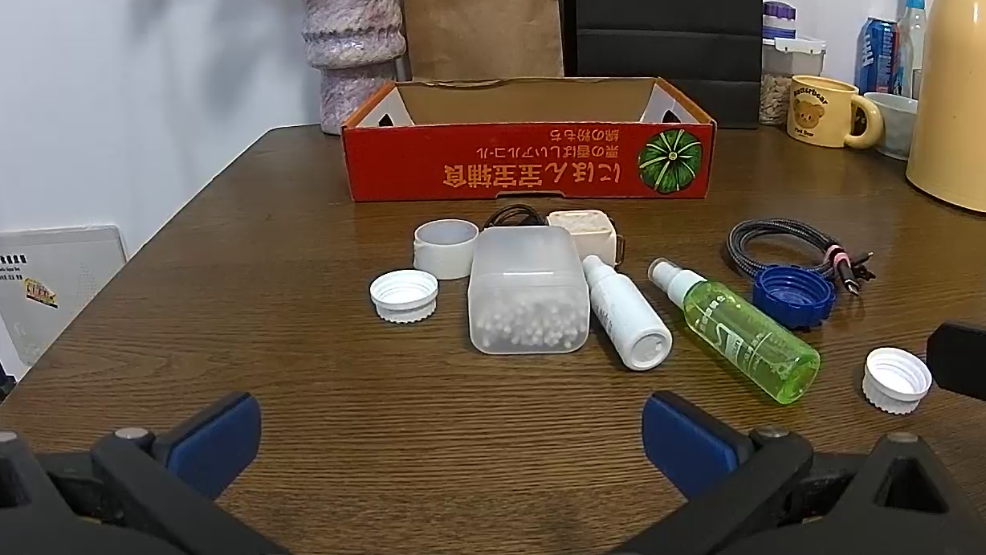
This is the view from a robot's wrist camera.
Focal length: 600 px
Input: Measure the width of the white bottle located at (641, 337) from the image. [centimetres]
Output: ~2.8 centimetres
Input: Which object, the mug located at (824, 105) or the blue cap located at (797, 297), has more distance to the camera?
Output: The mug
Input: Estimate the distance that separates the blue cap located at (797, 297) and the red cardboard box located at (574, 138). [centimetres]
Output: ~23.8 centimetres
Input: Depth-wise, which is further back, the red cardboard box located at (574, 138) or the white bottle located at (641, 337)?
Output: The red cardboard box
